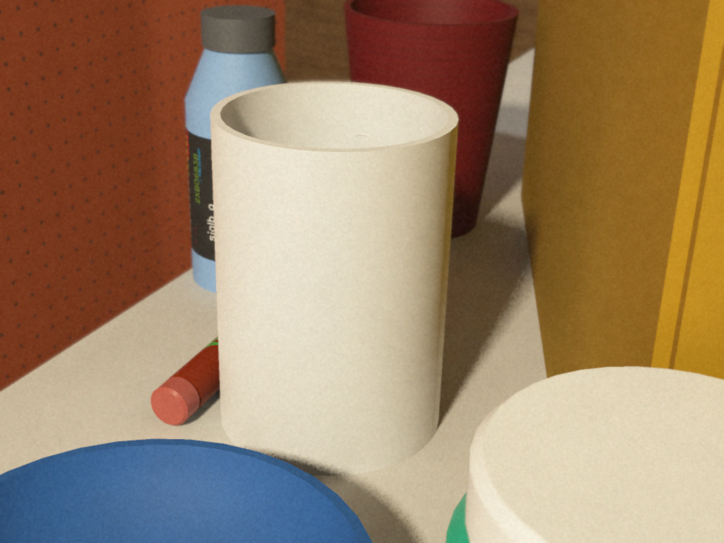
**Question:** Tell me: the spot at pixel (x=573, y=196) or the spot at pixel (x=311, y=182), which is nearer the camera?
A: the spot at pixel (x=311, y=182)
B: the spot at pixel (x=573, y=196)
**Answer:** A

**Question:** Depth of the mug near (x=331, y=270) from the viewer?
A: 58.7 centimeters
B: 30.8 centimeters
C: 8.5 centimeters
D: 16.2 centimeters
**Answer:** B

**Question:** Could you check if the spot at pixel (x=382, y=213) is closer to the camera than 20 centimeters?
A: Yes
B: No
**Answer:** B

**Question:** Taking depth into account, what's the distance between the spot at pixel (x=399, y=213) and the mug near (x=331, y=270)?
A: 4.4 centimeters
B: 1.5 centimeters
C: 0.9 centimeters
D: 2.6 centimeters
**Answer:** D

**Question:** Which one is closer to the lens, the spot at pixel (x=563, y=290) or the spot at pixel (x=399, y=213), in this image?
A: the spot at pixel (x=563, y=290)
B: the spot at pixel (x=399, y=213)
**Answer:** B

**Question:** Camera distance of the spot at pixel (x=256, y=500)?
A: 137.1 centimeters
B: 82.1 centimeters
C: 29.4 centimeters
D: 49.1 centimeters
**Answer:** C

